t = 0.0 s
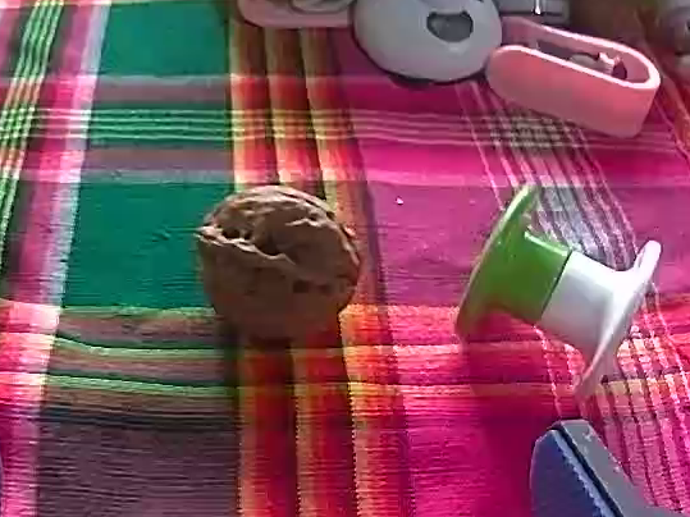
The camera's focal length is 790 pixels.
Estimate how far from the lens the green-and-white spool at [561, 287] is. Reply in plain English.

The green-and-white spool at [561, 287] has a depth from the camera of 14 cm.

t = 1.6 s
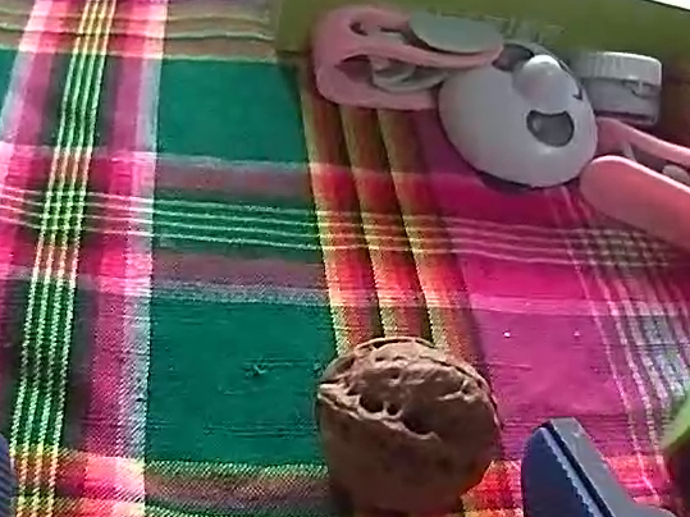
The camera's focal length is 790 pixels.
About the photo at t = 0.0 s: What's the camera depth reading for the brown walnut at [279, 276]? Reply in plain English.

The brown walnut at [279, 276] appears at a camera distance of 14 cm.

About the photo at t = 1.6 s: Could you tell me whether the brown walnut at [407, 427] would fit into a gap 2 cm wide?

no

